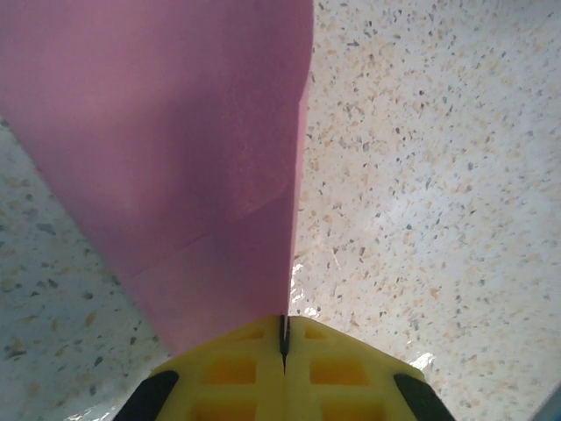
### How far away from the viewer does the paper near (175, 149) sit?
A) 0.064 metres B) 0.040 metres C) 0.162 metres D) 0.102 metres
D

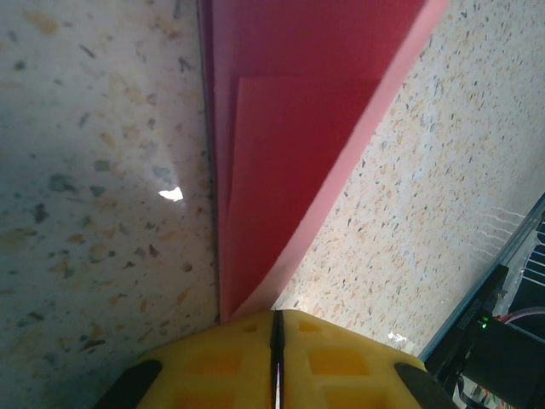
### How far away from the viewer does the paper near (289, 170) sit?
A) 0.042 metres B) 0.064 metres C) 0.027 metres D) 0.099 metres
B

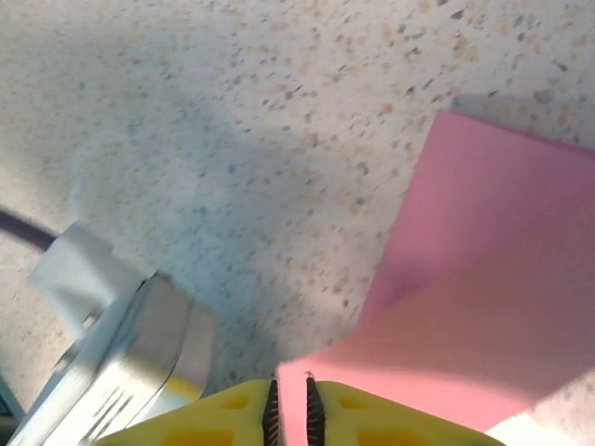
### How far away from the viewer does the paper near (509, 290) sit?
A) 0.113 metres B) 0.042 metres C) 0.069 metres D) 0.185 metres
A

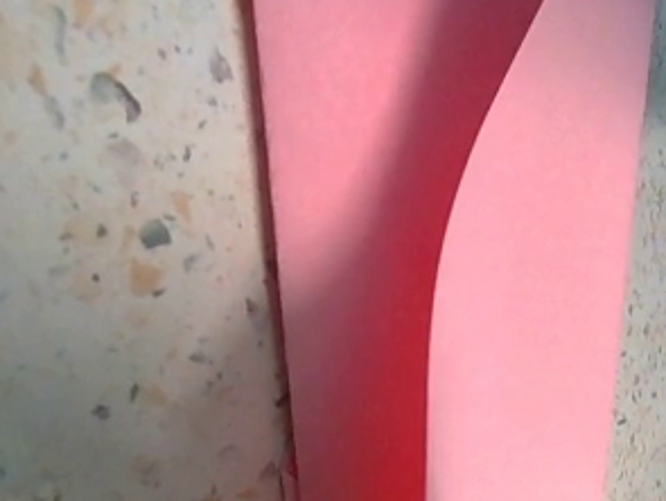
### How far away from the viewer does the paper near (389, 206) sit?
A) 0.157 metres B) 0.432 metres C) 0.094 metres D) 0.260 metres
C

